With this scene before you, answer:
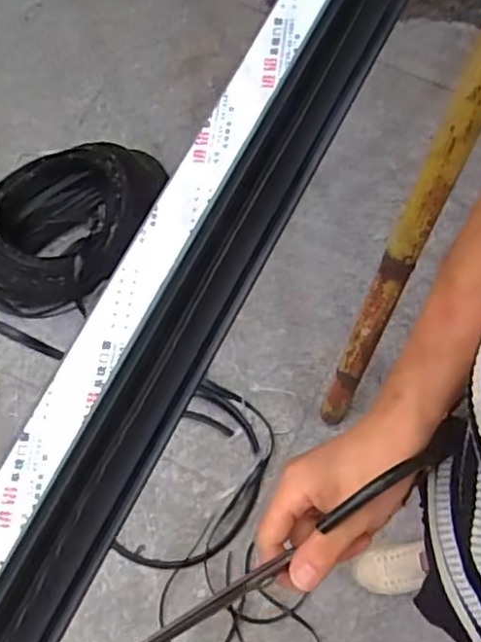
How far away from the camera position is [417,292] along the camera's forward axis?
1537mm

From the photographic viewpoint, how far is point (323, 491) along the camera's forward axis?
39.1cm

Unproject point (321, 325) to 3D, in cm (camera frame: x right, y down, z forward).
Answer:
(20.8, 1.3, 159.1)

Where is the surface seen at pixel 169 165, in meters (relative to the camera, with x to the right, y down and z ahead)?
(-0.183, -0.412, 1.735)

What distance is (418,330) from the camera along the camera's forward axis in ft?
1.417

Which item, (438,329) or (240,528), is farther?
(240,528)

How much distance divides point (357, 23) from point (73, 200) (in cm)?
130.9

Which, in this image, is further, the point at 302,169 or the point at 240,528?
the point at 240,528

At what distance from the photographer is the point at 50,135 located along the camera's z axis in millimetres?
1828

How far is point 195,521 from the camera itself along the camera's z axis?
4.674 feet

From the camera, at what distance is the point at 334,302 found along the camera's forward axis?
157.8 cm

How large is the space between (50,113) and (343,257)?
0.930 metres

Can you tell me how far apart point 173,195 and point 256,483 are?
1.145m

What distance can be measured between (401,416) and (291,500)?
0.292 feet

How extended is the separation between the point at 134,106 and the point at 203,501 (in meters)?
1.090

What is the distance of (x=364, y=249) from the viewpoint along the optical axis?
64.20 inches

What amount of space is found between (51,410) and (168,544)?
1181 millimetres

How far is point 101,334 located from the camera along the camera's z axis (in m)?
0.336

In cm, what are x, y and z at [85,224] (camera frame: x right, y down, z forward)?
(-38.9, -24.4, 167.2)

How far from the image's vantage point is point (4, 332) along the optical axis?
1.618 meters
